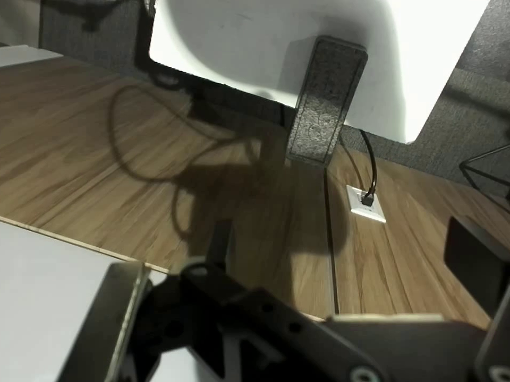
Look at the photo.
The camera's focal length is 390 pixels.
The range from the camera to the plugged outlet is 0.912 m.
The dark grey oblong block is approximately 0.051 m in width.
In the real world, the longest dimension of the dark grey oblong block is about 0.129 m.
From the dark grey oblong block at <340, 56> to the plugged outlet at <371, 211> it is 0.585 m.
